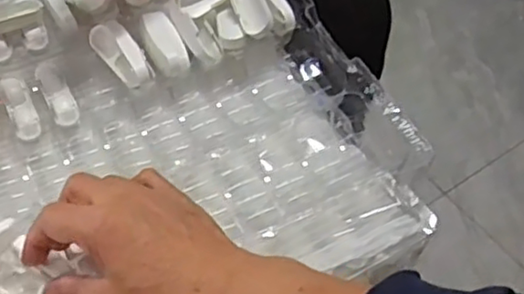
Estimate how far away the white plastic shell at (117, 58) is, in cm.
52.0
